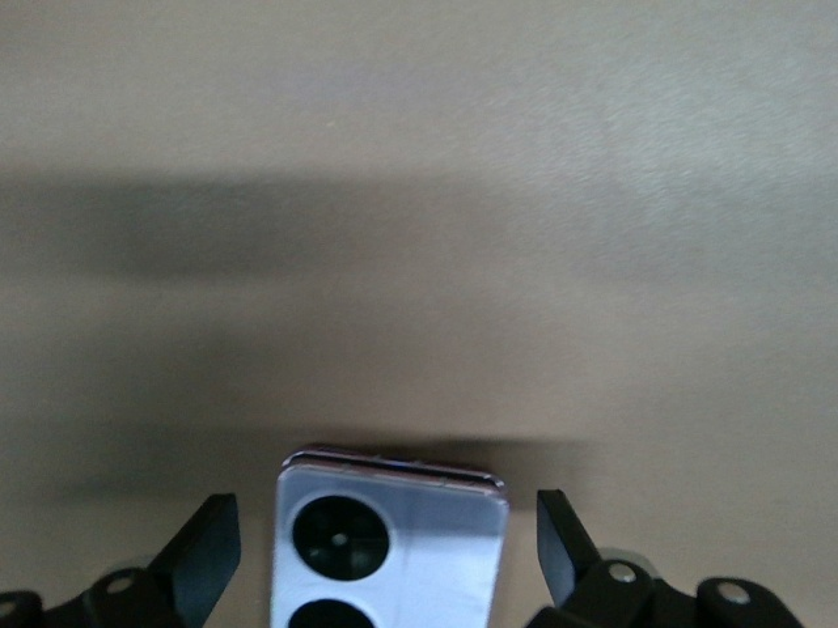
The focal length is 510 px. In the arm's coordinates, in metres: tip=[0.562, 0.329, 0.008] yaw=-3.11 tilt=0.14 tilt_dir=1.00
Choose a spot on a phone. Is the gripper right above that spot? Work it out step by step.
Phone: pixel (389, 544)
Where the gripper would land: (388, 500)
Error right in the image ≈ 0.001 m
Error up in the image ≈ -0.012 m
Image right, in the arm's axes = (cos(yaw), sin(yaw)) = (cos(-3.11), sin(-3.11)) = (-1.000, -0.032)
Image up, in the arm's axes = (-sin(yaw), cos(yaw)) = (0.032, -1.000)
Move = error right × image right + error up × image up = 0.001 × (-1.000, -0.032) + (-0.012) × (0.032, -1.000) = (-0.001, 0.012) m
New position = tip + move = (0.562, 0.329) + (-0.001, 0.012) = (0.561, 0.341) m
Distance to move = √((-0.001)² + 0.012²) = 0.012 m
Lined up (within 0.02 m)? 0.012 < 0.02, so yes
